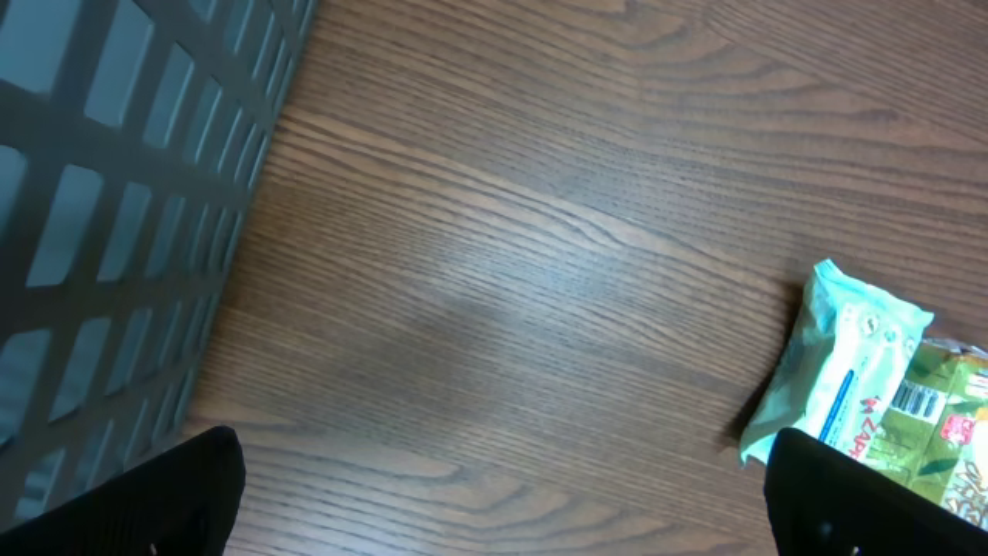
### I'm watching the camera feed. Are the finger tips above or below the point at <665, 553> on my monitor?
Above

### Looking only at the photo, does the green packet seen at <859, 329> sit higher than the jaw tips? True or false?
True

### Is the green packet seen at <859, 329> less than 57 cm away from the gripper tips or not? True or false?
True

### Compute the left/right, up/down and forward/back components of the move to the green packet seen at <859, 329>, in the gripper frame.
Right by 20.0 cm, down by 7.3 cm, forward by 16.3 cm

